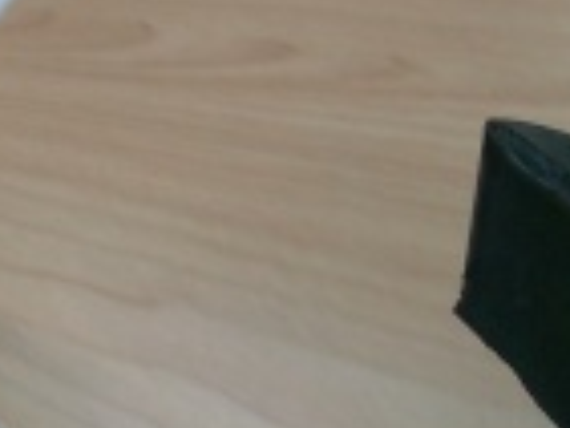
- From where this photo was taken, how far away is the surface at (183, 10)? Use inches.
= 11.5
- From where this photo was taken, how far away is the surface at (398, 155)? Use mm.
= 241
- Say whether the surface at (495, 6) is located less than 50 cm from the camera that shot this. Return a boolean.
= True
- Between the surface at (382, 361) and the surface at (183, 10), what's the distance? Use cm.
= 14.1
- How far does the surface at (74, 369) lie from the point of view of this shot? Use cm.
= 21.6
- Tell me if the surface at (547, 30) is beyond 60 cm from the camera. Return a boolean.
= False
